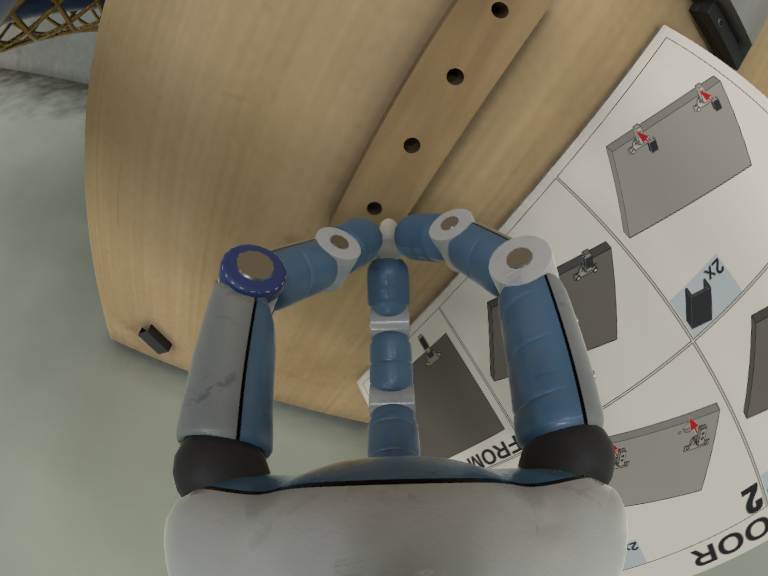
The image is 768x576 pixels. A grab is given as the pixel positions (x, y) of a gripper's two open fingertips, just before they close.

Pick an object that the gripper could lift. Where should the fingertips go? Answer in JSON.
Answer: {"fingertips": [[140, 319], [172, 352]]}

